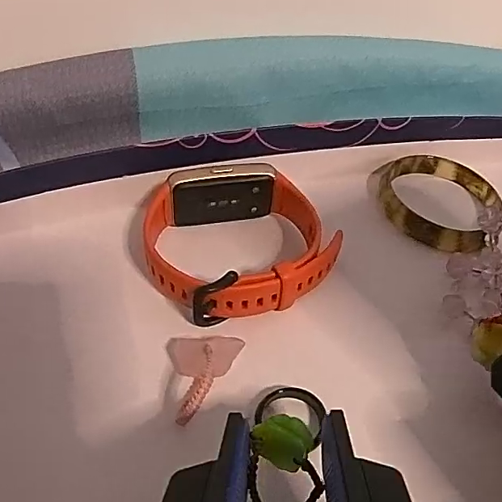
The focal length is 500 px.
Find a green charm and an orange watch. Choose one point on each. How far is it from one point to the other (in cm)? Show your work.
Green charm: pixel (280, 437), depth ≈ 12.5 cm
Orange watch: pixel (249, 189), depth ≈ 19.2 cm
Offset across the image ≈ 8.0 cm
Depth offset = 19.2 - 12.5 = 6.7 cm
Distance = √(offset across the image² + depth offset²) = √(8.0² + 6.7²) = 10.4 cm
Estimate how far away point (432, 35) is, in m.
0.276
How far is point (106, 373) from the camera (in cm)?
15.3
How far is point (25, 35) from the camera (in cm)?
20.0
